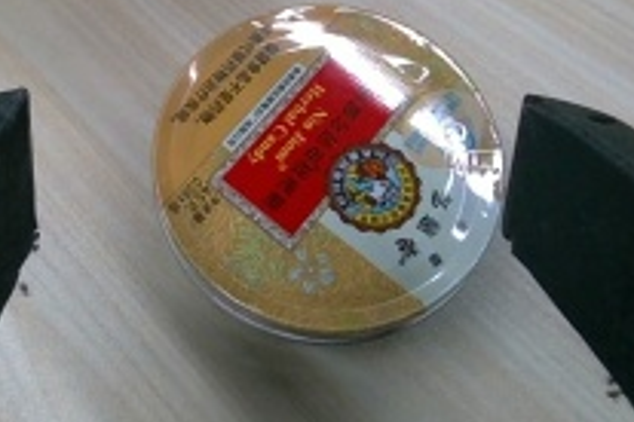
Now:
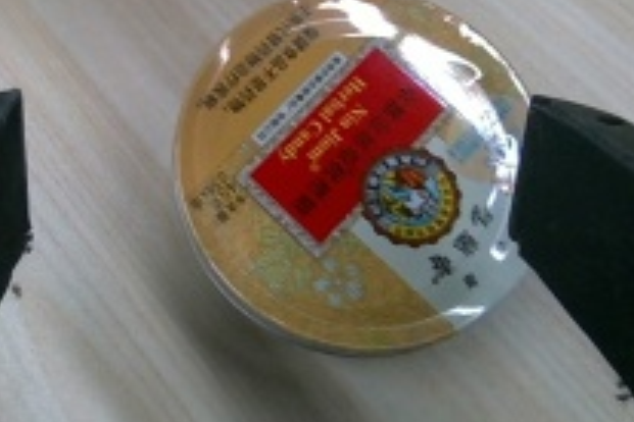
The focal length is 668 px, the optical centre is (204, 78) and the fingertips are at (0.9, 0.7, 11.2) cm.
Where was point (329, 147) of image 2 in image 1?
[294, 147]
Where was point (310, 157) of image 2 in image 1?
[278, 158]
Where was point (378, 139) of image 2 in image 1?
[339, 137]
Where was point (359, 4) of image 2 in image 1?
[314, 20]
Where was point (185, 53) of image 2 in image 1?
[162, 83]
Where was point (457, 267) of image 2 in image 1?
[422, 248]
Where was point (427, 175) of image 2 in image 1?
[387, 166]
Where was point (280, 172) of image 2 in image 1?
[250, 174]
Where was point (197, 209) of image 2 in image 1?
[175, 212]
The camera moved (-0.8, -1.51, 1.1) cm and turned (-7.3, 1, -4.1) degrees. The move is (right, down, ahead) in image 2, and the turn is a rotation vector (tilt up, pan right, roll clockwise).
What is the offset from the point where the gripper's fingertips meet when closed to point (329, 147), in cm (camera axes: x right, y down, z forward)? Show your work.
Match in image 1: (294, 147)
Lens distortion: small
Without the rotation = (294, 147) rotated by (7.3, -1, 4.1) degrees = (280, 67)
Shift in y = 67 − 147 = -80 px
Pixels from centre = 67 − 78 = -11 px
Depth = (focal length × move down − pixels from centre × move ahead) / shift = (668 × (-1.51) − (-11) × 1.1) / (-80) = (-1008.68 − (-12.1)) / (-80) = -996.58 / (-80) = 12.5 cm
Right of the camera = (x − centre x) × depth / focal length = (329 − 204) × 12.5 / 668 = 2.3 cm
Down from the camera = (y − centre y) × depth / focal length = (147 − 78) × 12.5 / 668 = 1.3 cm
From the fingertips = (right, down, depth) − fingertips = (2.3, 1.3, 12.5) − (0.9, 0.7, 11.2) = (1.4, 0.6, 1.3) cm
Between the fingers? maybe
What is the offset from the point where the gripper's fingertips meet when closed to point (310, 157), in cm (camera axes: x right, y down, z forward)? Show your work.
Match in image 1: (278, 158)
Lens distortion: small
Without the rotation = (278, 158) rotated by (7.3, -1, 4.1) degrees = (263, 77)
Shift in y = 77 − 157 = -80 px
Pixels from centre = 77 − 78 = -1 px
Depth = (focal length × move down − pixels from centre × move ahead) / shift = (668 × (-1.51) − (-1) × 1.1) / (-80) = (-1008.68 − (-1.1)) / (-80) = -1007.58 / (-80) = 12.6 cm
Right of the camera = (x − centre x) × depth / focal length = (310 − 204) × 12.6 / 668 = 2.0 cm
Down from the camera = (y − centre y) × depth / focal length = (157 − 78) × 12.6 / 668 = 1.5 cm
From the fingertips = (right, down, depth) − fingertips = (2.0, 1.5, 12.6) − (0.9, 0.7, 11.2) = (1.1, 0.8, 1.4) cm
Between the fingers? maybe
